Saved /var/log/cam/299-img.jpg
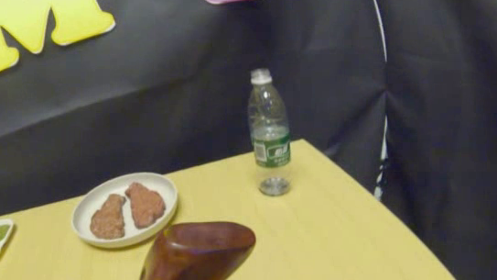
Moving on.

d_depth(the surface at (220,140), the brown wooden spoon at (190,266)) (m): 0.67
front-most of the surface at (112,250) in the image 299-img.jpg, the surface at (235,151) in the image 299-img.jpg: surface at (112,250) in the image 299-img.jpg
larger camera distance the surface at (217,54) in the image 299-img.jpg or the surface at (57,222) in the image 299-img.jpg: surface at (217,54) in the image 299-img.jpg
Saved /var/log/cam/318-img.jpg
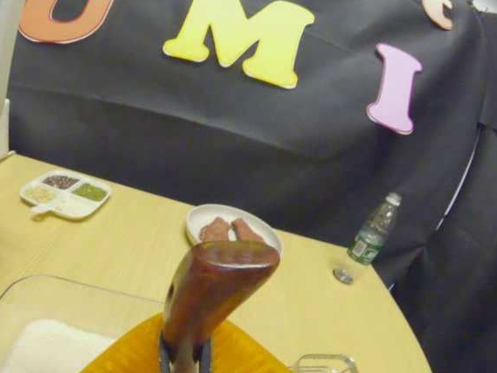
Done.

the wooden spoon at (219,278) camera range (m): 0.08
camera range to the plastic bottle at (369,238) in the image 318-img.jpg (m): 0.52
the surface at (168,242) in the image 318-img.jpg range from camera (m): 0.47
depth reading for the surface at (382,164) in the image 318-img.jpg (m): 0.81
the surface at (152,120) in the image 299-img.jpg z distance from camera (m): 0.66
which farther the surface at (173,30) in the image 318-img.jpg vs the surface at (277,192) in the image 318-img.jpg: surface at (277,192) in the image 318-img.jpg
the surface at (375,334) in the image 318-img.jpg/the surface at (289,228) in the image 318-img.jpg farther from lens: surface at (289,228) in the image 318-img.jpg
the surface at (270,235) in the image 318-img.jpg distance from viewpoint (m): 0.59
